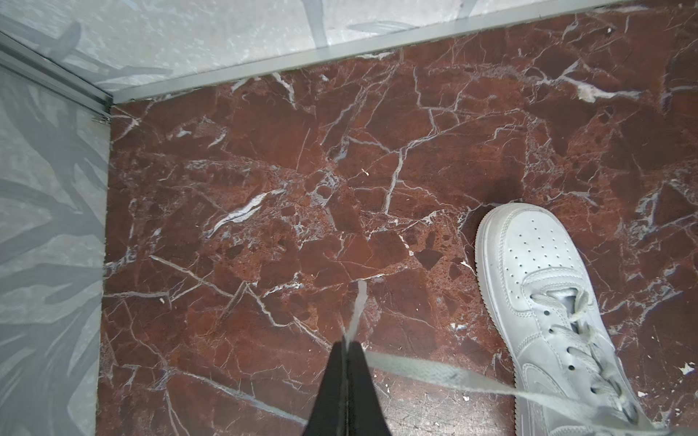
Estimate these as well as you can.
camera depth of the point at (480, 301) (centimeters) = 28.3
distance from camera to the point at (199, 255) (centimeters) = 34.0
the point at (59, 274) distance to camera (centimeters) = 35.7
